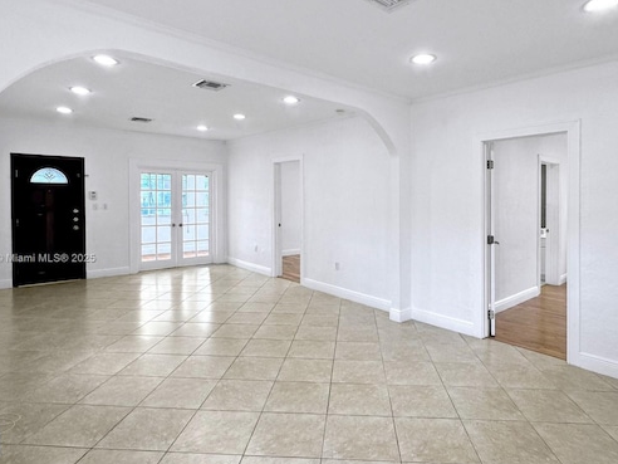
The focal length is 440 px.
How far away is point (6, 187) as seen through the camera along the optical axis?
22.7 feet

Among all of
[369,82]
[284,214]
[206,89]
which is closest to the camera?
[369,82]

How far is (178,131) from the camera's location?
310 inches

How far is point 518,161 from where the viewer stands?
5.37 metres

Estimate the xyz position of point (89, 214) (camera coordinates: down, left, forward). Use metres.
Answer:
(-0.28, 3.66, 7.66)

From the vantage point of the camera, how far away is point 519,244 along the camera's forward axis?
18.1ft

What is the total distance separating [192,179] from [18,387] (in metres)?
6.01

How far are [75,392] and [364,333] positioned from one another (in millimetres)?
2585

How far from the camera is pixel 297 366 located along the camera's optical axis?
3.62 metres

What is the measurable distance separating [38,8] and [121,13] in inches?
17.1

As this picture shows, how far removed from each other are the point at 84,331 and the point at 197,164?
15.4 feet

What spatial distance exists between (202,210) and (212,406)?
650cm

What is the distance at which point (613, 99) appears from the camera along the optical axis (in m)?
3.27

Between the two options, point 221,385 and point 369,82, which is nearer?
point 221,385

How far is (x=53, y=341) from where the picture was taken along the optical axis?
4.33 metres

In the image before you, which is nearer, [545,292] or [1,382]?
[1,382]

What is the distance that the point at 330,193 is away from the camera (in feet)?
20.6

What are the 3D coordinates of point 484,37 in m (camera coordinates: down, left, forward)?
(-1.34, -1.21, 3.05)

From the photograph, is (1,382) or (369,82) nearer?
(1,382)

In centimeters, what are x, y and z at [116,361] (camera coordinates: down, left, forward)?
(111, 164, 380)

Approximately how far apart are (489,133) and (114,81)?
12.2 feet

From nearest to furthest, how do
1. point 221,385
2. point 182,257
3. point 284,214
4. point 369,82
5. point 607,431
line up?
point 607,431 < point 221,385 < point 369,82 < point 182,257 < point 284,214

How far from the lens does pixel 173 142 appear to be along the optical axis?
8485mm
